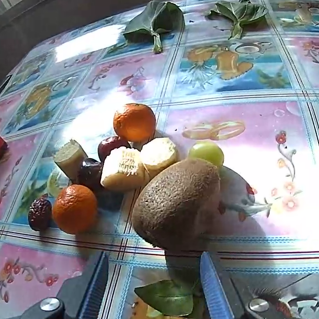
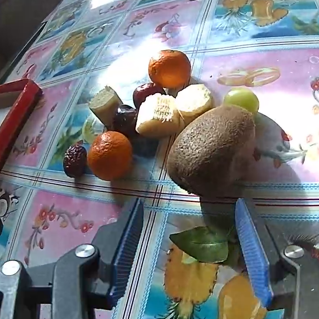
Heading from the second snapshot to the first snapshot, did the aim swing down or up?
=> up
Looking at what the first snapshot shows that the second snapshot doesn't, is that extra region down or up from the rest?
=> up
